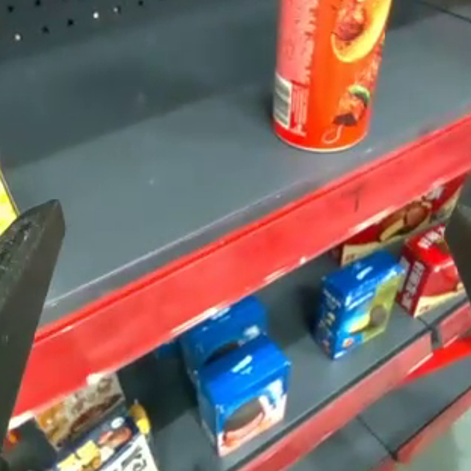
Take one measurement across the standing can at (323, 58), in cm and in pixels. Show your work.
Physical size ≈ 6.2 cm
Endpoints: (277, 56), (379, 62)
Size in the image = √((379 − 277)² + (62 − 56)²) = 102 px
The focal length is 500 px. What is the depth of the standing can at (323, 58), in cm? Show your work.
Distance = focal length × physical size / size in the image = 500 × 6.2 / 102 = 30.4 cm
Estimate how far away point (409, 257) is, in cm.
67.6
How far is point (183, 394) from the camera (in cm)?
61.8
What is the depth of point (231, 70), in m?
0.41
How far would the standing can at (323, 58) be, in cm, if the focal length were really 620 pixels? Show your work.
Distance = focal length × physical size / size in the image = 620 × 6.2 / 102 = 37.7 cm
